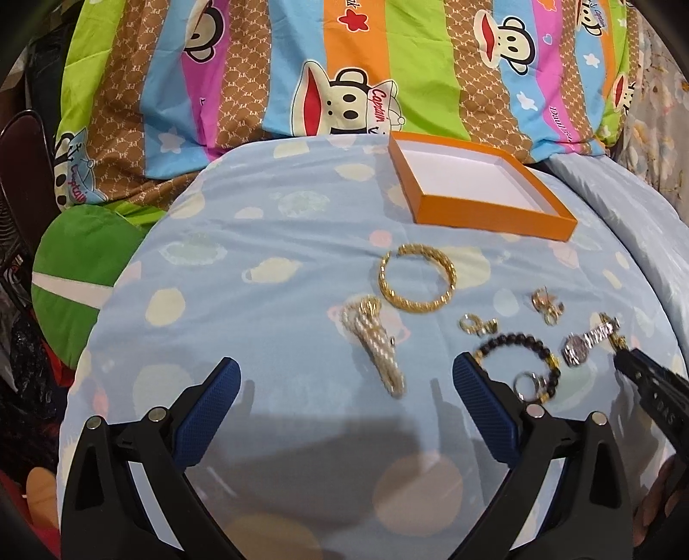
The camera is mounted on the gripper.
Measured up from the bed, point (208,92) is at 9.2cm.
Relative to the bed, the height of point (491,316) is 0.0cm.
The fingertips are 2.0cm off the bed.
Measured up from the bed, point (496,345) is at 0.0cm.
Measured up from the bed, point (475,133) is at 1.8cm.
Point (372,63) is 12.9cm above the bed.
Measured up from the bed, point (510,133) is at 4.2cm.
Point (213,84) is 10.8cm above the bed.
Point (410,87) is 8.5cm above the bed.
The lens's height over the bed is 14.1cm.
